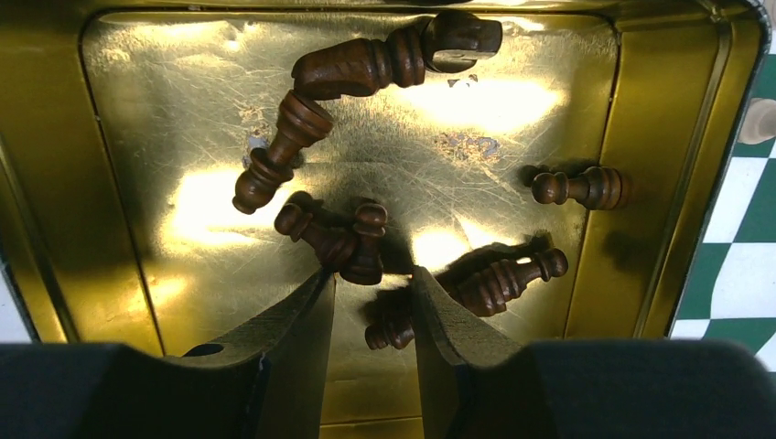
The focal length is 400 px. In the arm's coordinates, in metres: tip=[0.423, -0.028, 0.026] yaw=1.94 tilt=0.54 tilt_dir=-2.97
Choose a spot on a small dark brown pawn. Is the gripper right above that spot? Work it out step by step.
Small dark brown pawn: pixel (597, 187)
Going straight down, the gripper lands at: (372, 274)
Gap right in the picture ≈ 0.077 m
Gap up in the picture ≈ 0.035 m
Picture right, in the arm's axes = (cos(yaw), sin(yaw)) = (cos(1.94), sin(1.94)) = (-0.361, 0.933)
Picture up, in the arm's axes = (-sin(yaw), cos(yaw)) = (-0.933, -0.361)
Move = gap right * picture right + gap up * picture up = 0.077 * (-0.361, 0.933) + 0.035 * (-0.933, -0.361) = (-0.060, 0.059) m
Target = tip + move = (0.423, -0.028) + (-0.060, 0.059) = (0.363, 0.031) m
Length of the move = sqrt((-0.060)^2 + 0.059^2) = 0.084 m
Lined up (within 0.02 m)? 0.084 >= 0.02, so no
